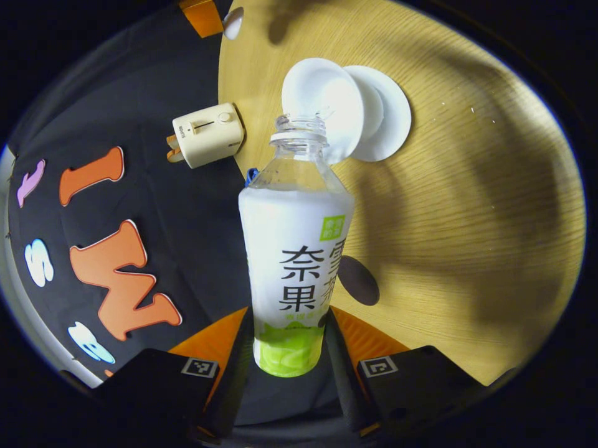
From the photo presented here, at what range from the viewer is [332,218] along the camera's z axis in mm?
88

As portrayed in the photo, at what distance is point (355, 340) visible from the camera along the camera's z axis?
93mm

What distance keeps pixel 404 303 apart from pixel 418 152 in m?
0.219

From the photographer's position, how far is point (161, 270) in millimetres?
457

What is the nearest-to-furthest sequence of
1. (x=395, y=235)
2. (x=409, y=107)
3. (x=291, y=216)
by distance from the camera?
(x=291, y=216) → (x=409, y=107) → (x=395, y=235)

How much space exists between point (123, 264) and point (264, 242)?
593 mm

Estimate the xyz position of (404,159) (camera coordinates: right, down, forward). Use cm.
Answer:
(9.8, -6.7, 15.6)

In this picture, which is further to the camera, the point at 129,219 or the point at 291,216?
the point at 129,219

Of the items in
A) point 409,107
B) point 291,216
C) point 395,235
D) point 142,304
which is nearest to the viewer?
point 291,216

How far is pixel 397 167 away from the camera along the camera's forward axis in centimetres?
16.8

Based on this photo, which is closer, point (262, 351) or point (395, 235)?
point (262, 351)

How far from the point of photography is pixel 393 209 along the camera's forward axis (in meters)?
0.195

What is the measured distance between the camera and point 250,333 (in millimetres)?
114

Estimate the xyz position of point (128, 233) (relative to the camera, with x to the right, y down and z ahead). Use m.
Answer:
(-0.490, 0.028, 0.420)

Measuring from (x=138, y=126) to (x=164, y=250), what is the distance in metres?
0.496

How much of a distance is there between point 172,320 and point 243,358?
21.73 inches

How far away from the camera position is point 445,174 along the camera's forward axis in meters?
0.126

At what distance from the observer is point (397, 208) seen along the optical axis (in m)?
0.191

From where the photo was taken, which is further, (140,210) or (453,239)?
(140,210)

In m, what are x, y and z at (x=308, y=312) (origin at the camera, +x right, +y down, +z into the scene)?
(0.006, 0.058, 0.105)

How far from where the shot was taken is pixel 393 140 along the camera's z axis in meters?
0.146

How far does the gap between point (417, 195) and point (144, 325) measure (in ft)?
2.406

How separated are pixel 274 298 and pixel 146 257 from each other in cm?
54.5
